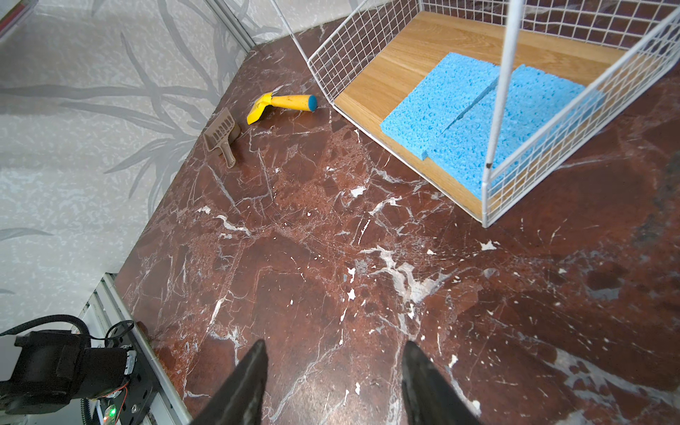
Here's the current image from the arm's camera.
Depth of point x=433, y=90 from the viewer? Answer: About 28.8 cm
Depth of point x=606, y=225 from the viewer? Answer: About 18.9 cm
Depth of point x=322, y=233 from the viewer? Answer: About 32.3 cm
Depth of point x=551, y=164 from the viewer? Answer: About 21.7 cm
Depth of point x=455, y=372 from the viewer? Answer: About 19.9 cm
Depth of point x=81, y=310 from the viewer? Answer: About 59.5 cm
